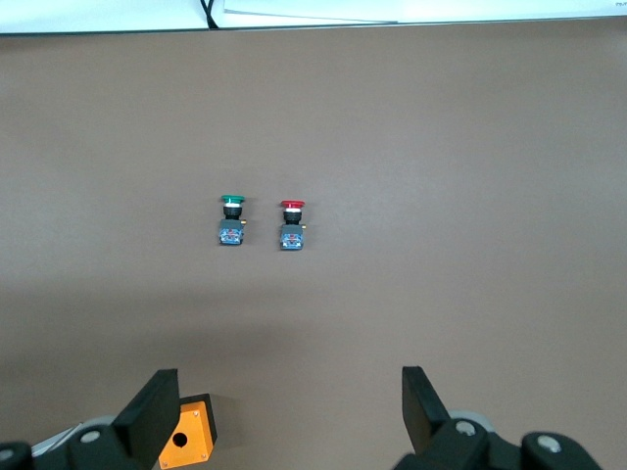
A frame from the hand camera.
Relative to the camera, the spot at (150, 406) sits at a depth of 0.124 m.
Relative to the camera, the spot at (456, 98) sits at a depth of 0.635 m.
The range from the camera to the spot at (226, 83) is 0.623 m.
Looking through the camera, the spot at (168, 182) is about 0.621 m away.
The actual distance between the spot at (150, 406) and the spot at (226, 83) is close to 0.594 m.
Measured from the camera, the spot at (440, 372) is 0.639 m away.
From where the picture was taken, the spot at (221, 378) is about 0.626 m away.
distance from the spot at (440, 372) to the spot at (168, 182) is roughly 0.554 m
